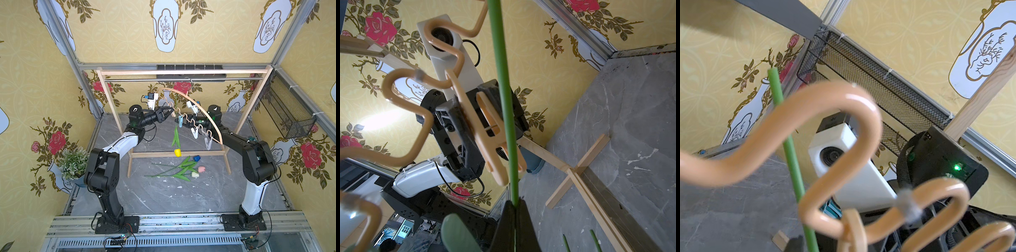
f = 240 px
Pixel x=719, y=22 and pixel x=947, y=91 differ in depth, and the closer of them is pixel x=719, y=22.
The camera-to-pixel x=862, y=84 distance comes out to 70.6 centimeters.
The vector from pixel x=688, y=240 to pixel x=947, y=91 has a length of 68.7 centimeters.
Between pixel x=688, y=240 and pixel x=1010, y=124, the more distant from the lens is pixel x=1010, y=124.
